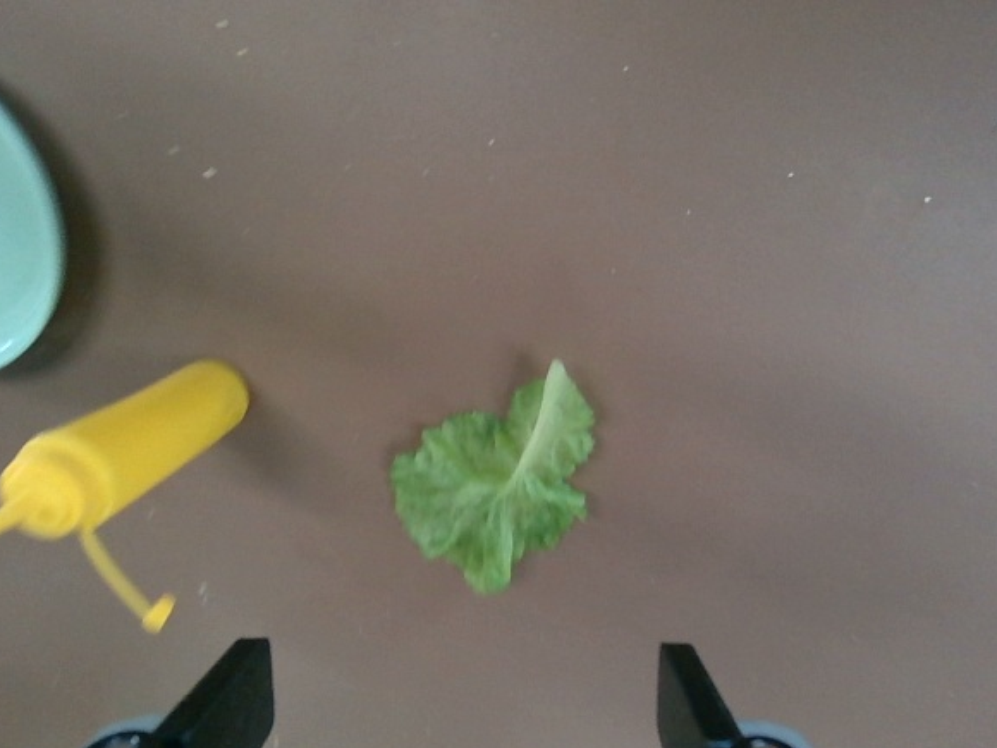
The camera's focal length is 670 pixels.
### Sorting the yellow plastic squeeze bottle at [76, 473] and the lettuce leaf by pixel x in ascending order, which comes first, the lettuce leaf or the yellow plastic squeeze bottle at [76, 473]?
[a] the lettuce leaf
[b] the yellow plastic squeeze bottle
b

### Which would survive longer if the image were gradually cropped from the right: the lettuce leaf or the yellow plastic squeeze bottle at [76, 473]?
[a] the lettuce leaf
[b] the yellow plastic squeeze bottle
b

